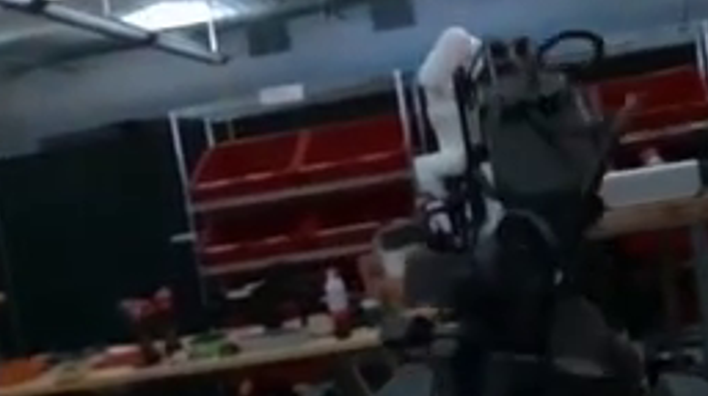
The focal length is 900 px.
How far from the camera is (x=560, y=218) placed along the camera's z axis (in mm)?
501

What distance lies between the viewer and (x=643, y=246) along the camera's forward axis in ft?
8.764

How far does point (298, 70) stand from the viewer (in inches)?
204.45

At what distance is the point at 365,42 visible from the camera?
16.859 feet

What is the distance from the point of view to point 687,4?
4761mm

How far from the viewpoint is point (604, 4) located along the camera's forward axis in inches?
191.01

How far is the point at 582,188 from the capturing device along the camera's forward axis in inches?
19.81

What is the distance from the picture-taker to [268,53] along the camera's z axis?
5.236 metres

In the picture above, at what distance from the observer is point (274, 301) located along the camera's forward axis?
3.305 m
